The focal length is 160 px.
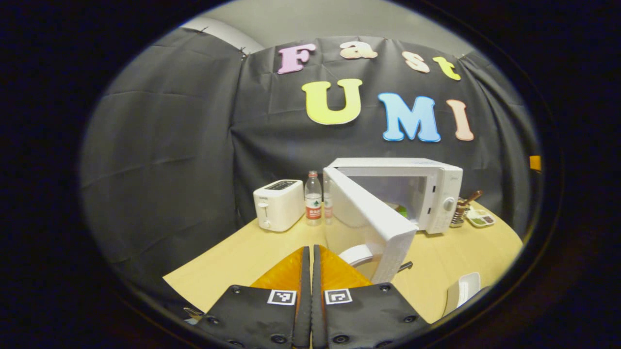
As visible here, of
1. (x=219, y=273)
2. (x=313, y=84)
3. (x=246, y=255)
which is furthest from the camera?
(x=313, y=84)

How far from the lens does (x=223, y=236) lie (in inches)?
31.67

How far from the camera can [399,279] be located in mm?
255

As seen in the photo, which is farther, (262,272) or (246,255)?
(246,255)

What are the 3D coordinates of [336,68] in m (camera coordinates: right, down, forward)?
(0.168, -0.777, 0.738)

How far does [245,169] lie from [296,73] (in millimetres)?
805

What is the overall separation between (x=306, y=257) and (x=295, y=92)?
965 millimetres

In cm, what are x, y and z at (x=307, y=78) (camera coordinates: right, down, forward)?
(-1.2, -70.8, 79.0)

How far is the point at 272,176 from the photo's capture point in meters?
0.928

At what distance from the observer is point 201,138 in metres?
0.694

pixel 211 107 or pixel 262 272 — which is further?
pixel 211 107

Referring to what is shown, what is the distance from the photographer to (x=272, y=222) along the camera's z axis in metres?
0.551

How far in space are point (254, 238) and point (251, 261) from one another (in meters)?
0.143

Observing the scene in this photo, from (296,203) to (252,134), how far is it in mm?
585

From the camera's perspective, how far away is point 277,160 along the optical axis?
0.889 m

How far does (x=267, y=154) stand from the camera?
0.897 meters

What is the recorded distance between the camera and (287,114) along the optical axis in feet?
2.724

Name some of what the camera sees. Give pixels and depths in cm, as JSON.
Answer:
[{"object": "table", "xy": [242, 257], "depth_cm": 40.2}]
